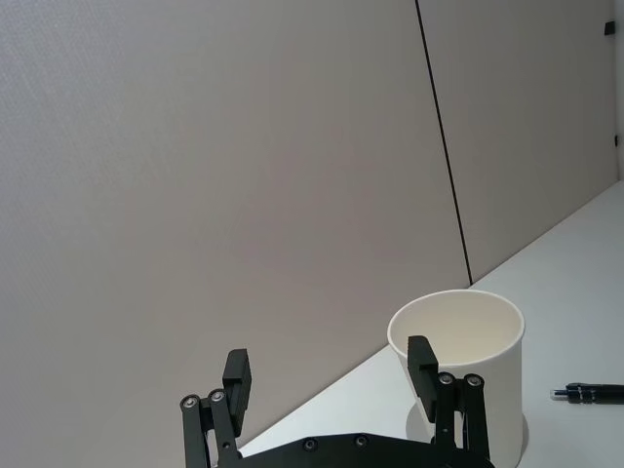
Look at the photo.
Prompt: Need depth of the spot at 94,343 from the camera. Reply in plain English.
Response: The depth is 29.0 cm.

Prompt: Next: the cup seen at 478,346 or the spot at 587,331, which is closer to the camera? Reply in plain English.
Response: The cup seen at 478,346 is closer to the camera.

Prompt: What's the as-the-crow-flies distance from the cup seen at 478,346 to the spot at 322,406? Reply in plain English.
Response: Straight line: 17.8 cm.

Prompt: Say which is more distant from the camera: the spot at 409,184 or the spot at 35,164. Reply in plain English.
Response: The spot at 409,184 is farther.

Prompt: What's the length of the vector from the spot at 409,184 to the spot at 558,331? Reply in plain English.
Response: My estimate is 21.1 cm.

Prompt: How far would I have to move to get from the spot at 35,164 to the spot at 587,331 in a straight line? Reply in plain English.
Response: Around 49.2 cm, point to point.

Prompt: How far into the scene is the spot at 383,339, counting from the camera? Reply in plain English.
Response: 43.6 cm from the camera.

